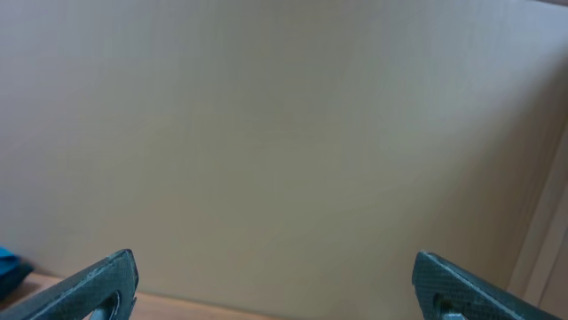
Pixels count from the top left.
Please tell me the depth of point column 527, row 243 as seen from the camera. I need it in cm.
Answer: Along the camera's viewing axis, point column 527, row 243 is 59.3 centimeters out.
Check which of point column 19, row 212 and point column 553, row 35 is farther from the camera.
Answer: Comparing point column 553, row 35 and point column 19, row 212, the more distant object is point column 19, row 212.
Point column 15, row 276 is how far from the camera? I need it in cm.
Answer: The estimated depth of point column 15, row 276 from the camera is 57.1 centimeters.
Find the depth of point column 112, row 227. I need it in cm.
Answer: Point column 112, row 227 has a depth from the camera of 62.2 centimeters.
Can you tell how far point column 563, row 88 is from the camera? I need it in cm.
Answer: The estimated depth of point column 563, row 88 from the camera is 53.6 centimeters.
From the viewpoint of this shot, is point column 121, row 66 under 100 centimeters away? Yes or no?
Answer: yes
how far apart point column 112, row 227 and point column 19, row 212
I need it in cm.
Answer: The segment joining point column 112, row 227 and point column 19, row 212 has a length of 20.7 centimeters.
